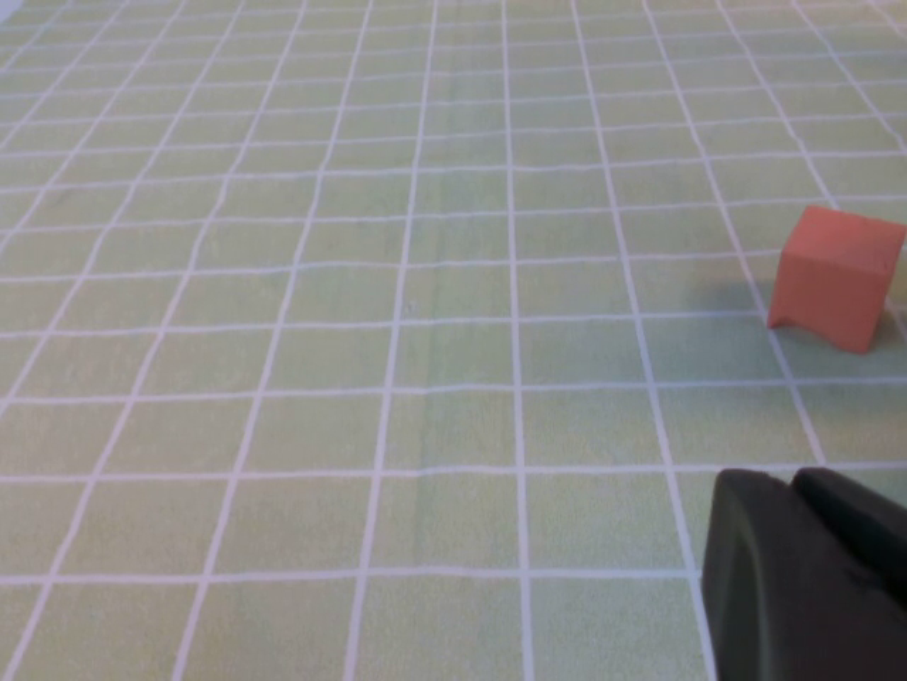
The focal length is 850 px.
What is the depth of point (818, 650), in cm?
6.6
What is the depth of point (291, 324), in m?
0.365
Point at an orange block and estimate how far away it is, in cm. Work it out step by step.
Pixel: (836, 277)
Edges: (817, 334), (852, 214)
Apparent size = √((852 − 817)² + (334 − 214)²) = 125 px
Physical size ≈ 4.7 cm
Depth = focal length × physical size / apparent size = 850 × 4.7 / 125 = 32.0 cm
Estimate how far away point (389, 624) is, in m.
0.254
